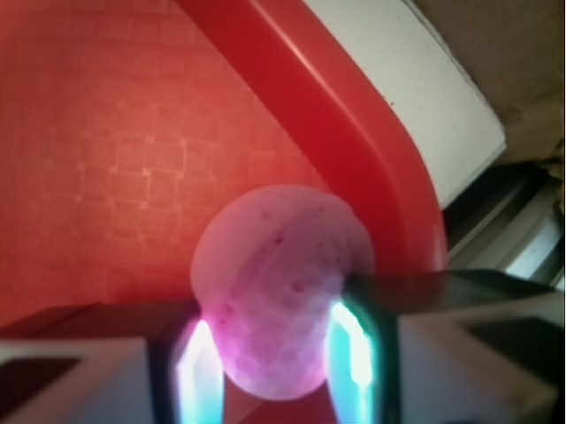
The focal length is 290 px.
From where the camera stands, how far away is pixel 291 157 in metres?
0.079

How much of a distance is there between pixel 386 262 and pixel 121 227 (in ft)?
0.220

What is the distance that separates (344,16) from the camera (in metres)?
0.084

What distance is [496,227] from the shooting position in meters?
0.086

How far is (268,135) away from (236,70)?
0.019m

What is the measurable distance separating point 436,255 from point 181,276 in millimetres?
63

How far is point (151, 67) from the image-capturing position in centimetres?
7.4

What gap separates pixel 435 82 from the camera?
0.088 metres

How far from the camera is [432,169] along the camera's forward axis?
89 millimetres

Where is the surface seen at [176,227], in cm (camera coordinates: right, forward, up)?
(-2.4, 7.6, -0.3)

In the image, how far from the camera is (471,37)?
0.267 feet

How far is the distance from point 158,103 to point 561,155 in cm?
11.7

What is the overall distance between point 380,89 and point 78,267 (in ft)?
0.324

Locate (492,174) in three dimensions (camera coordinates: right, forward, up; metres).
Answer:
(0.074, 0.092, 0.014)

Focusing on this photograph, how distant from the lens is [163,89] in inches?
2.95

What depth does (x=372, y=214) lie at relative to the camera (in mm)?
70

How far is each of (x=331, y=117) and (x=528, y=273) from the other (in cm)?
7.2

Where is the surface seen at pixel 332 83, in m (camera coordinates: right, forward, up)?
(0.013, 0.061, 0.028)
